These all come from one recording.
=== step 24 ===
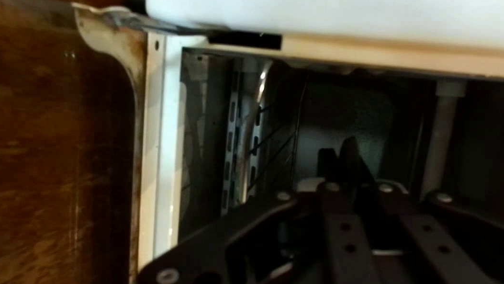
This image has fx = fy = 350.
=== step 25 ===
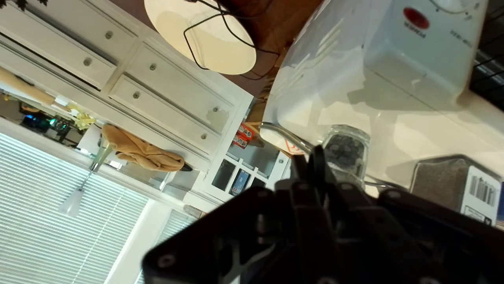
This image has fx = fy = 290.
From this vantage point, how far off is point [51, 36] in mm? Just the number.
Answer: 1248
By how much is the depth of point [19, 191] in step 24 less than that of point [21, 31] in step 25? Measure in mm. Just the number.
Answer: 1059
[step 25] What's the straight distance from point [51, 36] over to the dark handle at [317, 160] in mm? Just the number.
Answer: 1496
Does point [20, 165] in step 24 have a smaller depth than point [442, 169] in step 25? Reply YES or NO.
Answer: YES.
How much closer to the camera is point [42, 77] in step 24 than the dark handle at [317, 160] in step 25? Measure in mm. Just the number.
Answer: 26
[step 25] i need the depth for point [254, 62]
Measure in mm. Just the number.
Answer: 529
